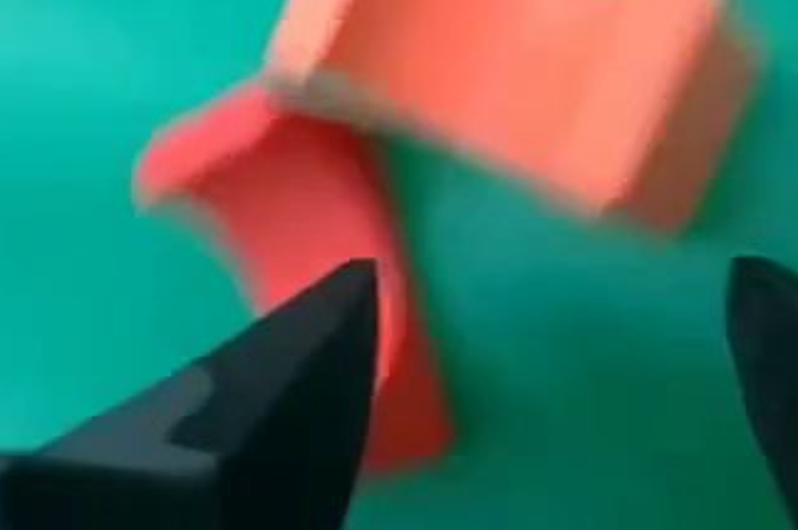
<question>What left-right and up-down translation of the end effector aligns it with the orange-pink arch seen at (x=519, y=75), leaving depth alone?
(A) 0 cm to the left, then 3 cm down (B) 0 cm to the left, then 3 cm up</question>
<answer>B</answer>
